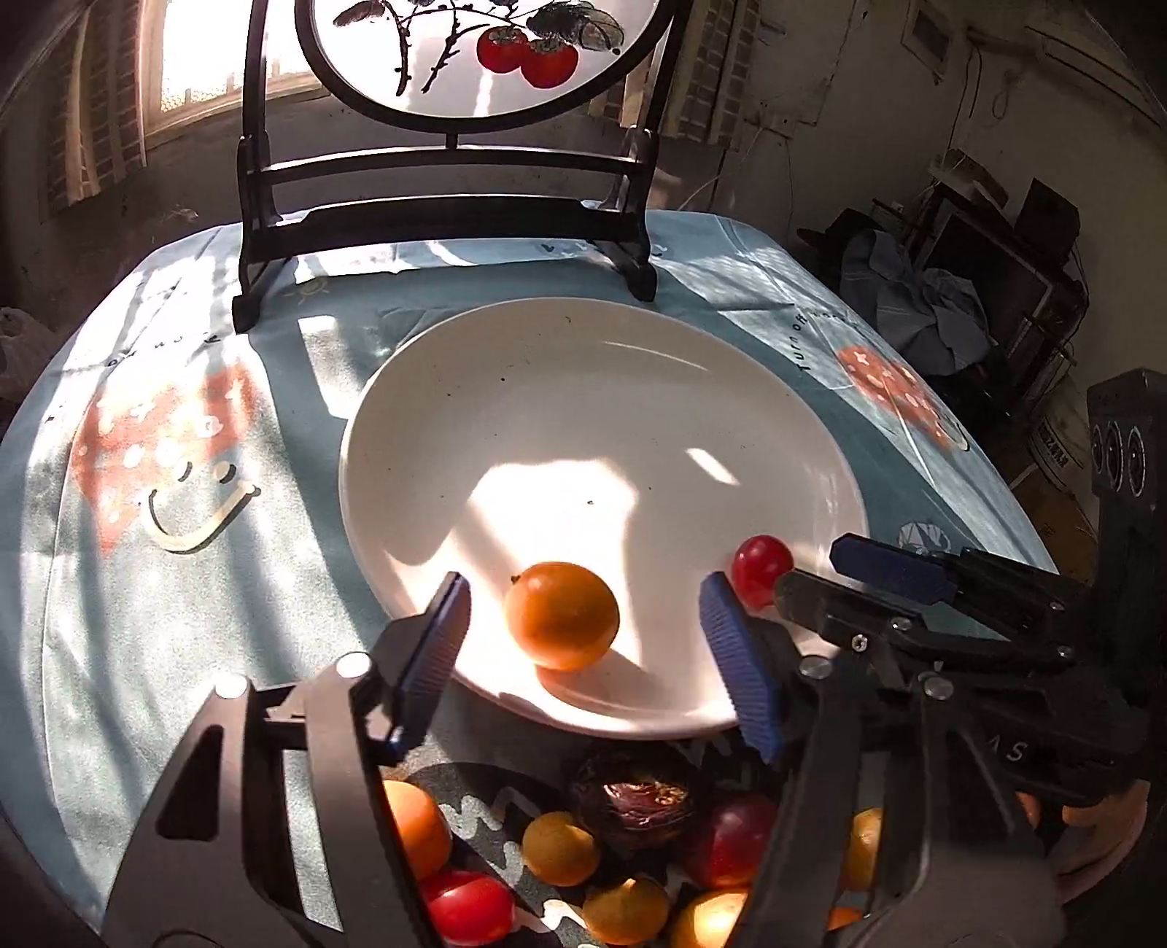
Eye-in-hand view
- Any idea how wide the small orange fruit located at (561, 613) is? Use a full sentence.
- The width of the small orange fruit located at (561, 613) is 3.3 cm.
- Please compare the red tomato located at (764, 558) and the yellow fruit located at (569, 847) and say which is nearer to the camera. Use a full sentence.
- From the camera's viewpoint, the closer of the red tomato located at (764, 558) and the yellow fruit located at (569, 847) is the yellow fruit.
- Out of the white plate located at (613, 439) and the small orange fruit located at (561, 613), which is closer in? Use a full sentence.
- Of the white plate located at (613, 439) and the small orange fruit located at (561, 613), the one in front from the camera's view is the small orange fruit.
